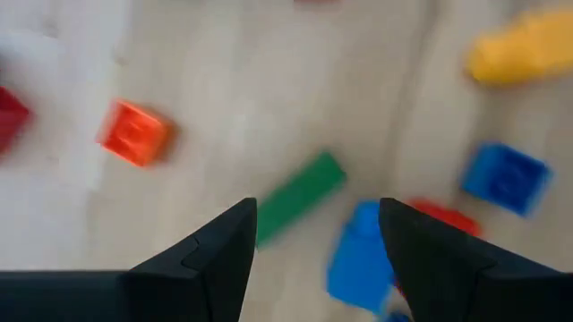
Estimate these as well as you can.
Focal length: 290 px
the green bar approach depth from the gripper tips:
2.7 inches
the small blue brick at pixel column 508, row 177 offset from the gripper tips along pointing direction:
2.4 inches
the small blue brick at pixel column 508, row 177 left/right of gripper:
Right
